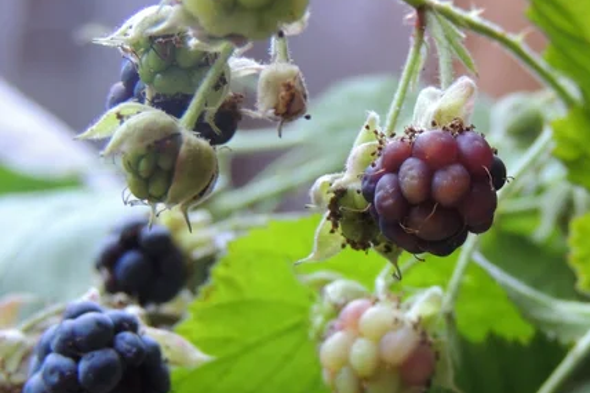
From this vantage point, how far off is the ripe black blackberry at <97, 377>? Use cm. Tell me briefly.
Answer: Somewhere near 15.1 centimetres.
distance from camera to the hairy stem at <448, 13>? Use cm. Tell me briefly.
Answer: Somewhere near 14.9 centimetres.
Compute the depth of the unripe green blackberry at <377, 357> in camera coordinates. Use cm. Tell me briefly.
Answer: About 15.9 centimetres from the camera.
